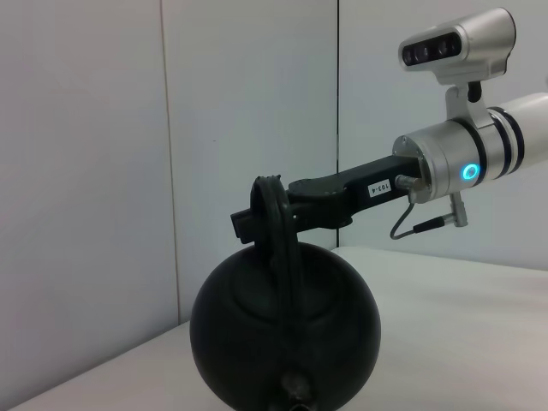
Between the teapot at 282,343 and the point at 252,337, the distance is 19 mm.
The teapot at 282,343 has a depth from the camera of 308 mm.
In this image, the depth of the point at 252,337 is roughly 314 mm.
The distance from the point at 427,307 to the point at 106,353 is 371 mm.
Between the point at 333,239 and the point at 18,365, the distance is 578 mm.
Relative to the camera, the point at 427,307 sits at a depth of 633 mm.
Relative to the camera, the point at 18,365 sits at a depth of 461 mm.
